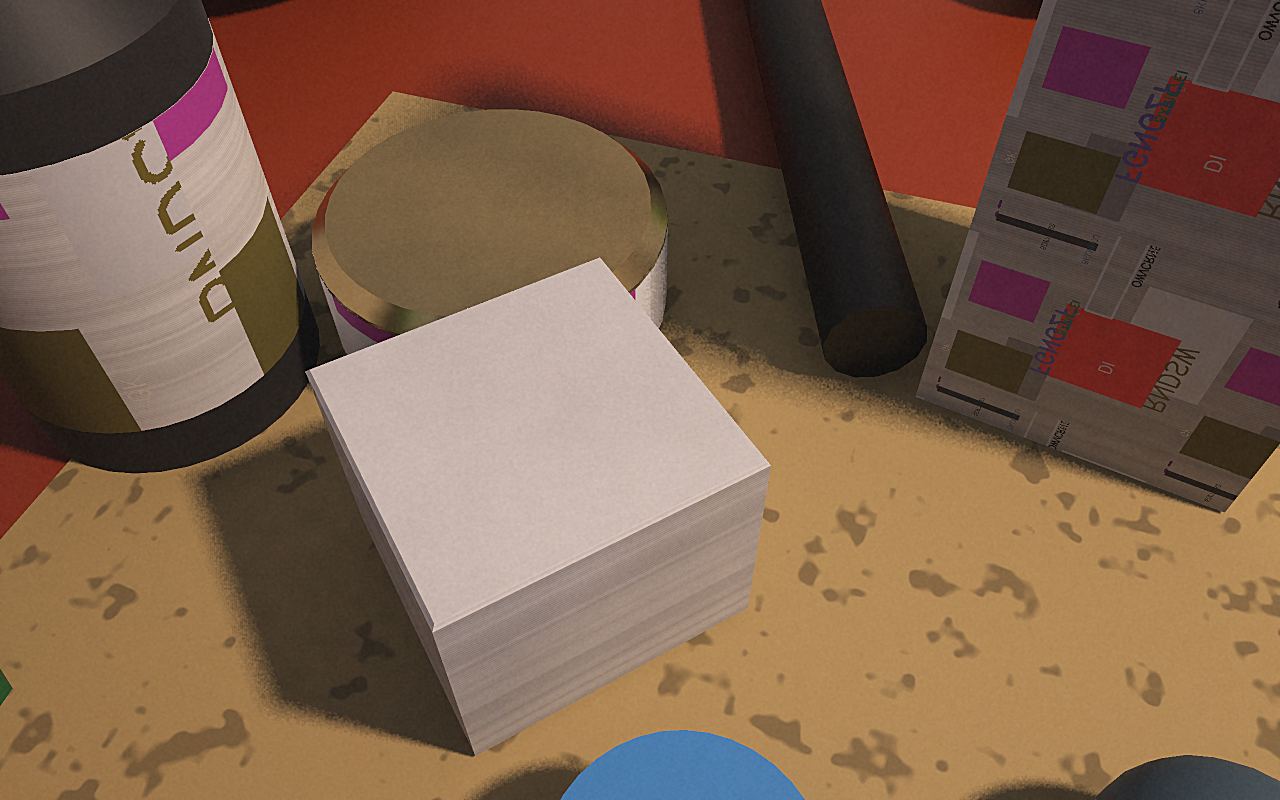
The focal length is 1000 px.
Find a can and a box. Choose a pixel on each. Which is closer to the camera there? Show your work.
Can: at (483, 220), depth ≈ 23.3 cm
Box: at (546, 493), depth ≈ 16.4 cm
Comparison: 16.4 < 23.3
Closer to the camera: box
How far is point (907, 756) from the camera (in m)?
0.187
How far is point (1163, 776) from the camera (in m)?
0.153
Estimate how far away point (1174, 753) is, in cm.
18.8
